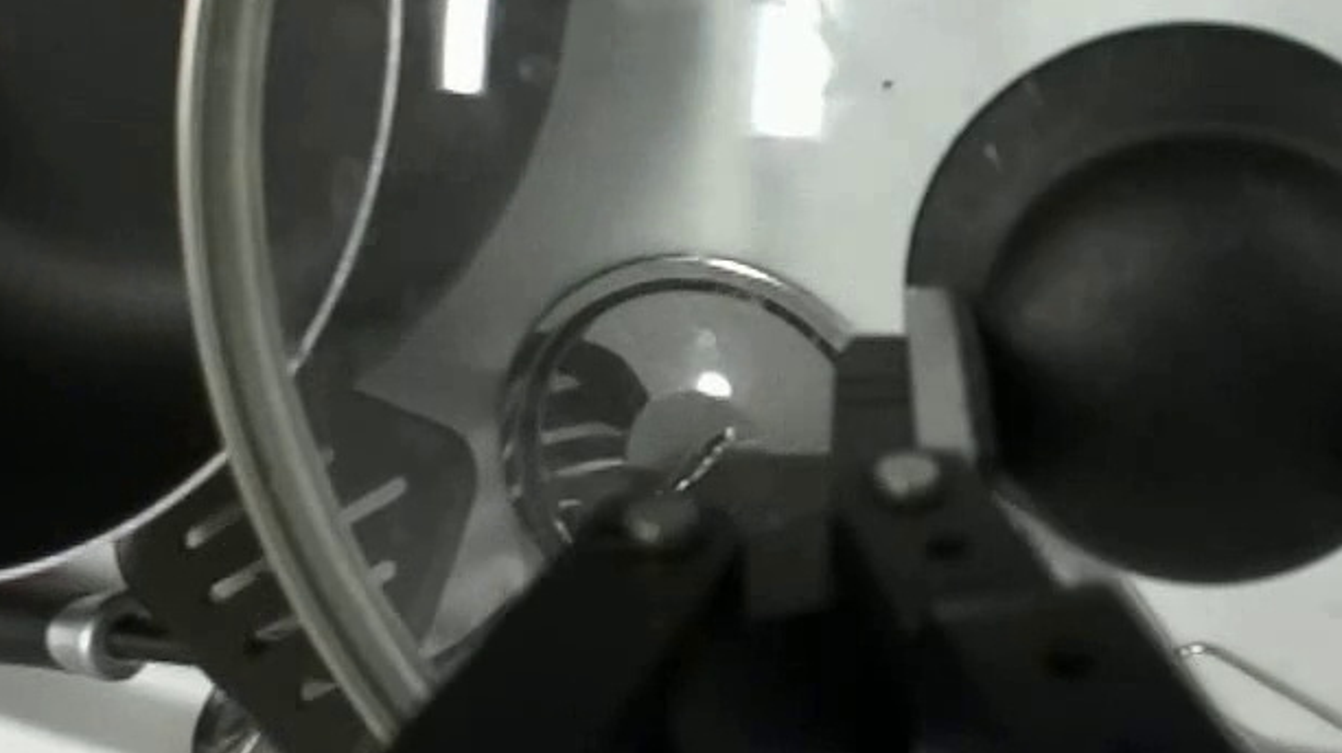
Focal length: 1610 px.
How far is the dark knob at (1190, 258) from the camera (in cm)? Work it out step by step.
True size ≈ 5.8 cm
Opposite edges: (1084, 45), (1337, 550)
Size in the image = √((1337 - 1084)² + (550 - 45)²) = 565 px
Distance from the camera = focal length · true size / size in the image = 1610 · 5.8 / 565 = 16.5 cm
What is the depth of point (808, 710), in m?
0.117
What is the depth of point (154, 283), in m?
0.379
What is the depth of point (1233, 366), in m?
0.155
